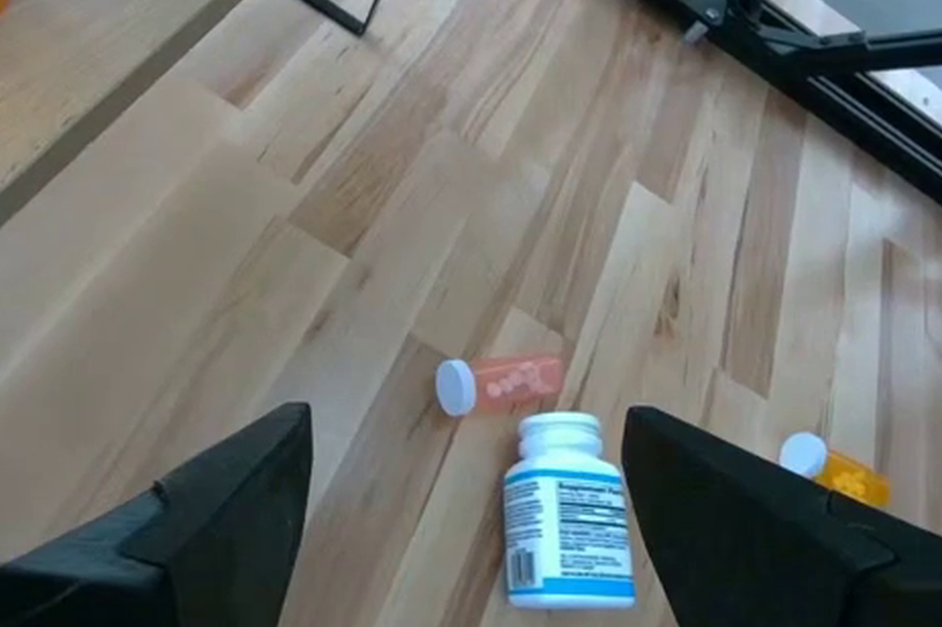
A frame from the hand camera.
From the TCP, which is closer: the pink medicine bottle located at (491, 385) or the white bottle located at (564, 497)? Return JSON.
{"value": "white bottle"}
